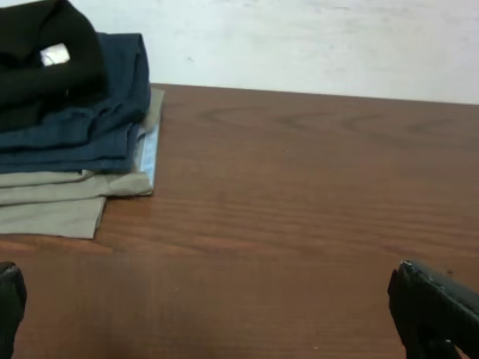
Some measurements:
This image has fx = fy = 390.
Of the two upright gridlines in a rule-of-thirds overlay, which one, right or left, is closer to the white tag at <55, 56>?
left
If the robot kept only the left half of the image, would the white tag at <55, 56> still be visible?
yes
